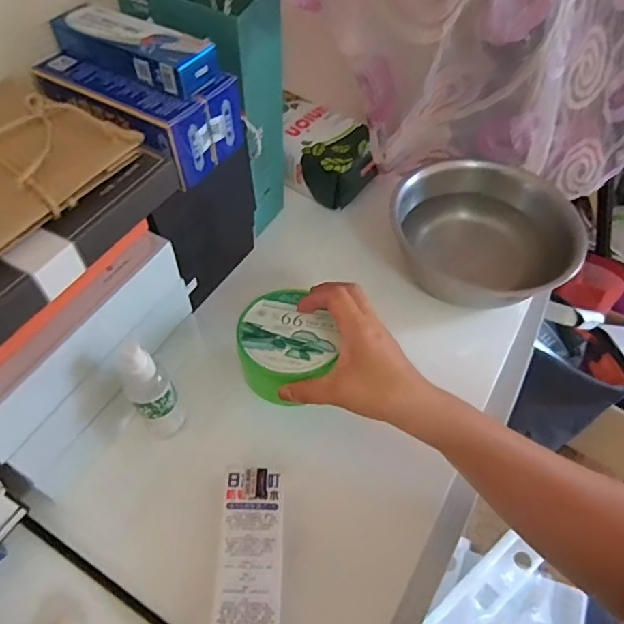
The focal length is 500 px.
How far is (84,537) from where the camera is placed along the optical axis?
413 millimetres

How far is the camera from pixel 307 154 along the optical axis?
0.61m

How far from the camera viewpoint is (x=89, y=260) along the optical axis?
1.087 feet

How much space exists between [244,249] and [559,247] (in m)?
0.38

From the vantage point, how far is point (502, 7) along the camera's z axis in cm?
42.3

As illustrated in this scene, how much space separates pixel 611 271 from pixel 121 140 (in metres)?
1.18

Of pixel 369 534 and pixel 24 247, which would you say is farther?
pixel 369 534

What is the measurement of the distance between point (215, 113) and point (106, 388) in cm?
24.5

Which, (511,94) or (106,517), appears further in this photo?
(511,94)

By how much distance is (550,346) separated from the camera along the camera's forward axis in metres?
1.05

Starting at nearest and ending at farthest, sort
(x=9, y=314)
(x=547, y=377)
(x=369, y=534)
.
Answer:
(x=9, y=314) → (x=369, y=534) → (x=547, y=377)

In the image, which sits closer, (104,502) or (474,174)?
(104,502)

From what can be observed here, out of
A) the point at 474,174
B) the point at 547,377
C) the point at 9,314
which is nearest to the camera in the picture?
the point at 9,314

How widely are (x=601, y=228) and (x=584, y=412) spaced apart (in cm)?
46.9

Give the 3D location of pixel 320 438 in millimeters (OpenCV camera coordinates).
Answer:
(9, 125, 486)

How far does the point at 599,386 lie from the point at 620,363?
10.4cm

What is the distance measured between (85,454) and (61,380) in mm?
93

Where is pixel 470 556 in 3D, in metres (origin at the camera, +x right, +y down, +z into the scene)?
(0.331, 0.513, 1.036)

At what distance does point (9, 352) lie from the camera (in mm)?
342

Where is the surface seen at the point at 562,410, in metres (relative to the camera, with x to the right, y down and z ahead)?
(0.503, 0.198, 1.004)

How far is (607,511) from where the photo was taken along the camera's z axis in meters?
0.36

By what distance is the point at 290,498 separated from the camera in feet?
1.50

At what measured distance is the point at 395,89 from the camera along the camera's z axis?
0.48m
